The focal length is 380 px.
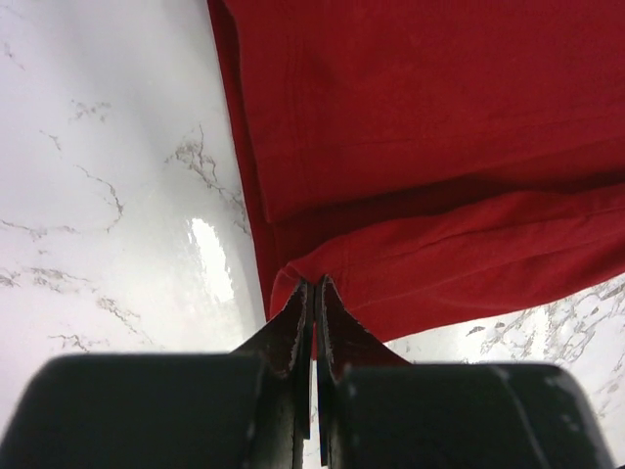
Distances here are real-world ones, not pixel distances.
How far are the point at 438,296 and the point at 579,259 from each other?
4.02 inches

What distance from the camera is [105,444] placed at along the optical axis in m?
0.030

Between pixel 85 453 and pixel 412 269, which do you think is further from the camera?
pixel 412 269

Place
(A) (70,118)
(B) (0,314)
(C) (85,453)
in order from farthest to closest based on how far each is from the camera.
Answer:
(B) (0,314), (A) (70,118), (C) (85,453)

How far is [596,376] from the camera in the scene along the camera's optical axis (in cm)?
34.5

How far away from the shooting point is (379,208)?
19.9 cm

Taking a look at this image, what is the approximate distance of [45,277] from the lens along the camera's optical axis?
0.173 metres

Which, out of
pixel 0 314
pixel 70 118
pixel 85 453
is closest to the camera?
pixel 85 453

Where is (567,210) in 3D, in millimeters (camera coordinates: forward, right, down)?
(217, 147, -14)

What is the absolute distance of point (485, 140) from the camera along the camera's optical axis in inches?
7.70

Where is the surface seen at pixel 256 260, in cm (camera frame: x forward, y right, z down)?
(19.5, -2.8, 1.3)

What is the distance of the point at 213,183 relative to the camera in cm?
17.4

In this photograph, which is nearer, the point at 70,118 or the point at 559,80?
the point at 70,118

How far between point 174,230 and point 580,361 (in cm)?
35.0

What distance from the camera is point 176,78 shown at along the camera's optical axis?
15.2 centimetres

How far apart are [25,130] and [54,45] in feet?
0.111

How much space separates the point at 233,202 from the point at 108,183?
53mm

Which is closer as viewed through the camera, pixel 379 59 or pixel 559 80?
pixel 379 59

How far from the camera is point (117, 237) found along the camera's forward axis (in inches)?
6.83

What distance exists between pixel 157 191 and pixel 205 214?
2.3 centimetres

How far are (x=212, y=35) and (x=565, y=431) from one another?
0.163m

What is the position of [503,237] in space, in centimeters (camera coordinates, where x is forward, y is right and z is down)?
(21.5, 10.8, 0.2)

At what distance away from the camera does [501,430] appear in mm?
30
